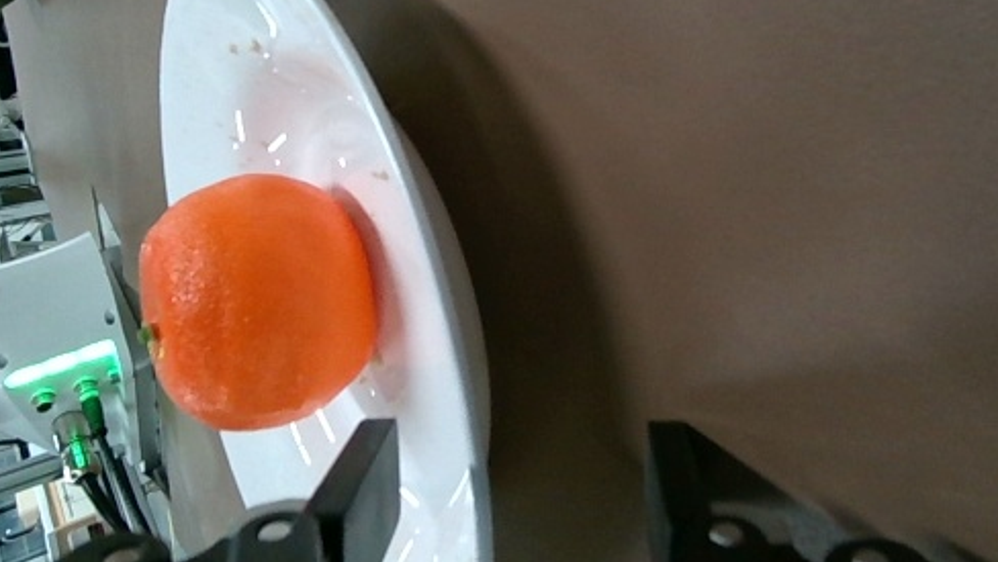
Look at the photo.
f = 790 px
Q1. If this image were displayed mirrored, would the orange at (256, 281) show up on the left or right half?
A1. right

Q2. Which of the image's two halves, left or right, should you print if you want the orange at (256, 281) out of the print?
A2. right

